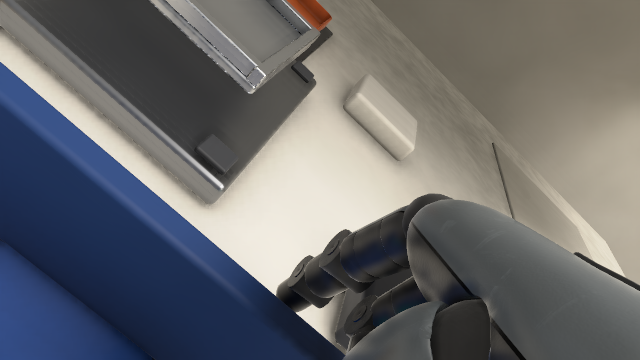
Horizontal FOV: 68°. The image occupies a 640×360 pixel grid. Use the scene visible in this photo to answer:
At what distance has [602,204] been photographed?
1444mm

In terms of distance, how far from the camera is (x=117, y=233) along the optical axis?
0.17 meters

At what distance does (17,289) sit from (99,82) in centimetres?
13.6

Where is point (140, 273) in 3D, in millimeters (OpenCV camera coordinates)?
(-68, 35, 177)

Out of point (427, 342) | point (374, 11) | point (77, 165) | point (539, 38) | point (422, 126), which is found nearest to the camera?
point (427, 342)

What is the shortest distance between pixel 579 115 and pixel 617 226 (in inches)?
15.58

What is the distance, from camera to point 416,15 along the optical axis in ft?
4.34

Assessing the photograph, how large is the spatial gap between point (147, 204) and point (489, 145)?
3.238 feet

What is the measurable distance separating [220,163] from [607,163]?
56.06 inches

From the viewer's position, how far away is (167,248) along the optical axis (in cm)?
16.9

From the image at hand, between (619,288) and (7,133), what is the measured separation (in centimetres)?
18.0

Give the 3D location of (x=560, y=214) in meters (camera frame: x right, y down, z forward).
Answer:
(0.551, 0.079, 1.077)

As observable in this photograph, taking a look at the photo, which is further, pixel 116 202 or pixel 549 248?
pixel 116 202

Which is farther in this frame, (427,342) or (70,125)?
(70,125)

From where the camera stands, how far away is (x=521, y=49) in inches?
51.25

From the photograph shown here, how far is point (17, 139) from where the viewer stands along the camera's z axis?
6.36 inches

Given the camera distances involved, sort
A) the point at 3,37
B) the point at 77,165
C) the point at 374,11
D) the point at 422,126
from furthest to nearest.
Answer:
the point at 374,11 > the point at 422,126 > the point at 3,37 > the point at 77,165

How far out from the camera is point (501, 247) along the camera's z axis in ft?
0.30

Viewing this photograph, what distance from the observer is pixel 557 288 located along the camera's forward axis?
0.07 m

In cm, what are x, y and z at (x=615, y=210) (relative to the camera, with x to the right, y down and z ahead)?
(90.7, 9.4, 144.4)

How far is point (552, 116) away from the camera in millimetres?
1362

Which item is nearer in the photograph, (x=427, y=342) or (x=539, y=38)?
(x=427, y=342)

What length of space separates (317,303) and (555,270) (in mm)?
122
